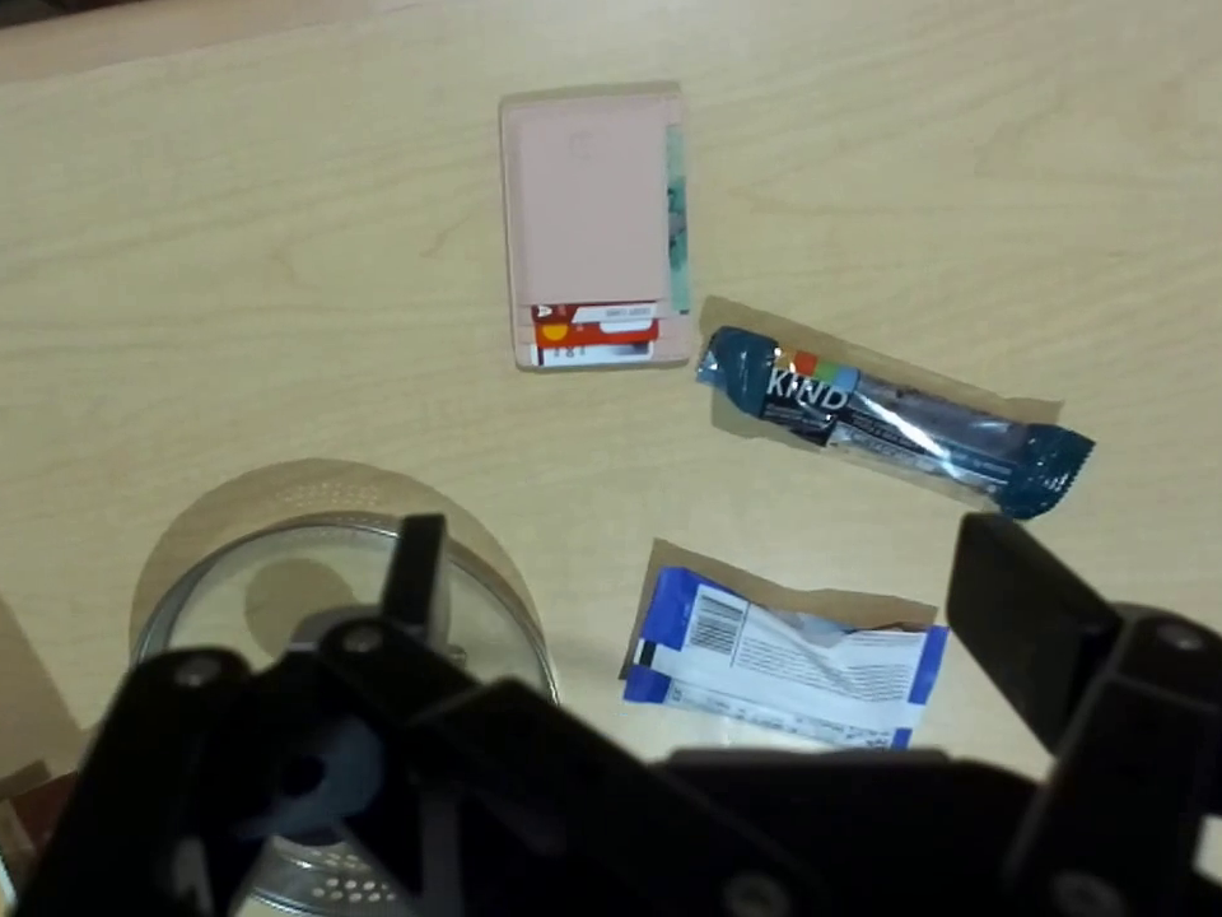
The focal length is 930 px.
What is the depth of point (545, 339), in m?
0.410
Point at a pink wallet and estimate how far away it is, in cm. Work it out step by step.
Position in the image: (591, 144)
Edge pixels: (589, 94), (605, 366)
Size in the image = √((605 - 589)² + (366 - 94)²) = 272 px
Actual size ≈ 11.4 cm
Distance from the camera = focal length × actual size / size in the image = 930 × 11.4 / 272 = 39.0 cm
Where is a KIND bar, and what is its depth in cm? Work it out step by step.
Position in the image: (845, 409)
Edge pixels: (698, 367), (1071, 482)
Size in the image = √((1071 - 698)² + (482 - 367)²) = 390 px
Actual size ≈ 16.6 cm
Distance from the camera = focal length × actual size / size in the image = 930 × 16.6 / 390 = 39.6 cm
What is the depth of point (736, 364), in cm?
39.4
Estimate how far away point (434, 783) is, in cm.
9.4
